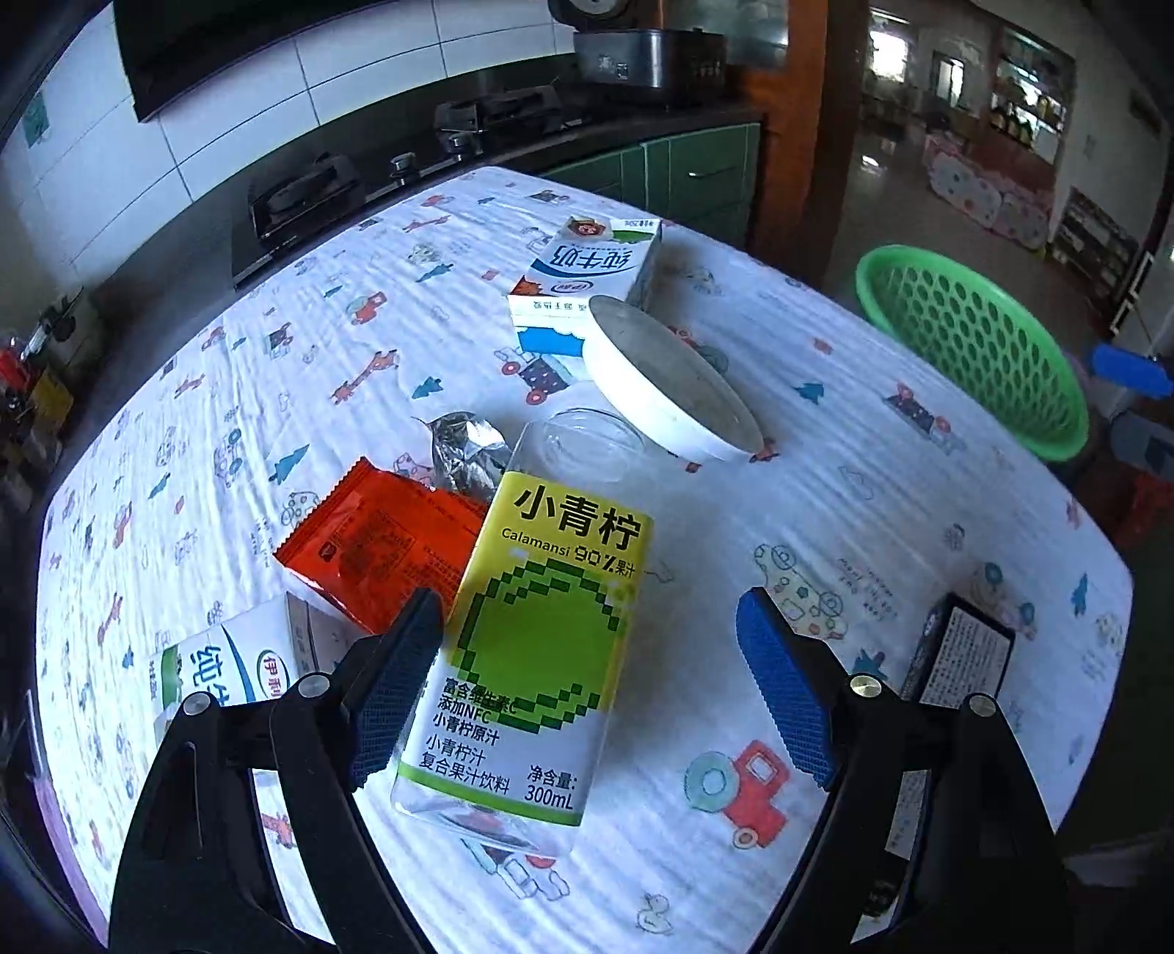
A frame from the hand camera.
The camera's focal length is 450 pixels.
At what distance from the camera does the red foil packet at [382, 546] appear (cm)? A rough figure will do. 16 cm.
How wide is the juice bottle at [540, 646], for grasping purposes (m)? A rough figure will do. 0.05 m.
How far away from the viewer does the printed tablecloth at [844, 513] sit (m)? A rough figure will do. 0.18 m.
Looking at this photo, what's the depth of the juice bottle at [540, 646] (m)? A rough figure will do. 0.12 m.
